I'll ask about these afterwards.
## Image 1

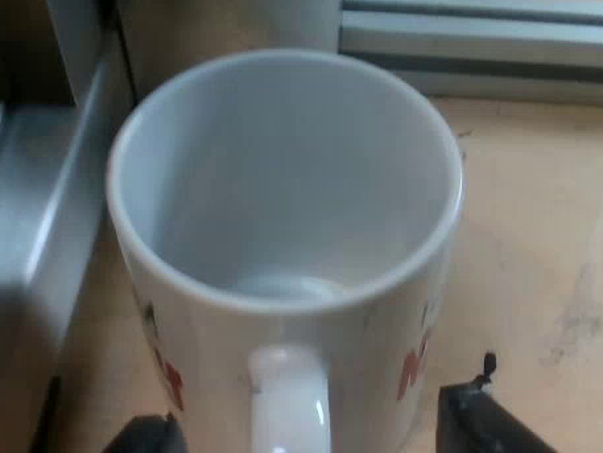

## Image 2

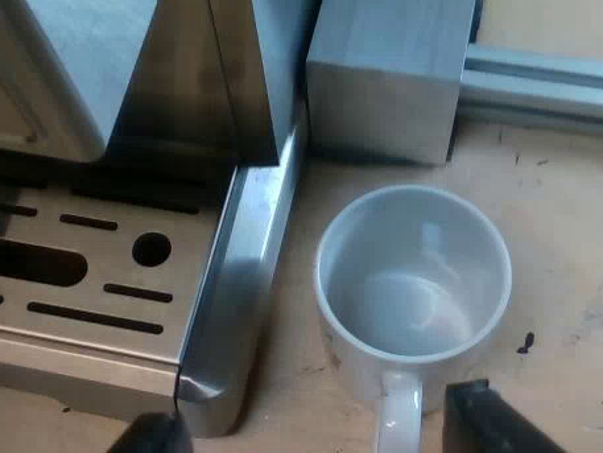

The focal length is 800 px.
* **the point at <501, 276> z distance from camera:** 33.7 centimetres
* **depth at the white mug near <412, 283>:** 42.7 centimetres
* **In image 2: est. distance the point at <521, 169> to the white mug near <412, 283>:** 9.7 centimetres
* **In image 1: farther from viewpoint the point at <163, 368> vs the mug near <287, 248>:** the mug near <287, 248>
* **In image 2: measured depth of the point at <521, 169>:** 46.2 centimetres
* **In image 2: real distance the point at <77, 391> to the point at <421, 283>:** 18.4 centimetres
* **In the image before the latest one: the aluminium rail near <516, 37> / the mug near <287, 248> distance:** 13.6 centimetres
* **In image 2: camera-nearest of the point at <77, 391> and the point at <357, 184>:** the point at <77, 391>
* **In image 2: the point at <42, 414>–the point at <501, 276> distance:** 24.2 centimetres
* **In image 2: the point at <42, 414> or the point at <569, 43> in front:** the point at <42, 414>
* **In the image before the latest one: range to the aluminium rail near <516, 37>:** 32.5 centimetres
